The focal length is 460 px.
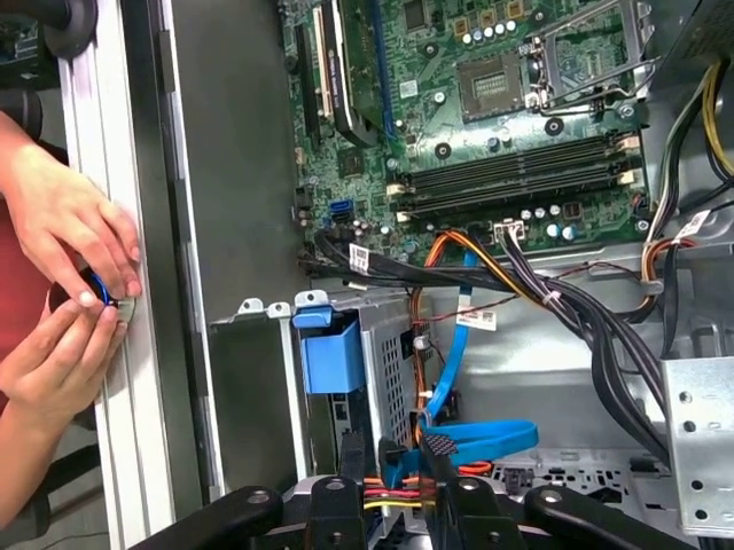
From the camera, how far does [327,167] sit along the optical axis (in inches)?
14.24

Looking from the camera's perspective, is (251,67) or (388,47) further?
(388,47)

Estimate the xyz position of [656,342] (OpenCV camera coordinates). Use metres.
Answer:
(0.152, 0.032, 0.234)

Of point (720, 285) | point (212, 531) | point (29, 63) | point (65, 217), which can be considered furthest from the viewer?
point (29, 63)

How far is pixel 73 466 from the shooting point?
2.639ft

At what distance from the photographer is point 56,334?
408 mm

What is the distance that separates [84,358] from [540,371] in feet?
1.295

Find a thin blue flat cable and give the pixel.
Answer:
(487, 435)

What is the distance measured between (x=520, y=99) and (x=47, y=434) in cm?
56.5

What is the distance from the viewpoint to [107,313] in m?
0.433

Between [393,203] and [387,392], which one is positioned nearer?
[387,392]

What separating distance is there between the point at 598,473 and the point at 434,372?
0.418ft

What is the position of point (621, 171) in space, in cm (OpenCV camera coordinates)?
(15.5, -6.6, 27.3)

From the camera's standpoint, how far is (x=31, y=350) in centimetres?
40.7

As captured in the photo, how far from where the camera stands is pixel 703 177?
276 mm

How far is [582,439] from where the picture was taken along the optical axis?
0.314 metres

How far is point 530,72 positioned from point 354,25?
0.121m

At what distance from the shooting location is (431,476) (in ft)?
0.419
